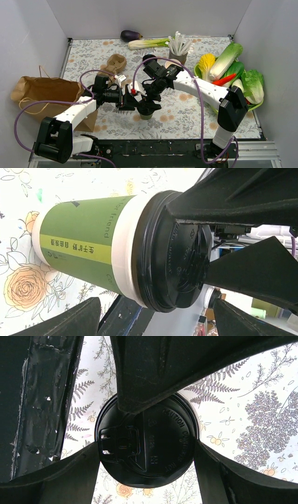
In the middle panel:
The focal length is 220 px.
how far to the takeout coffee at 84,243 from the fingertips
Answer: 6.4 centimeters.
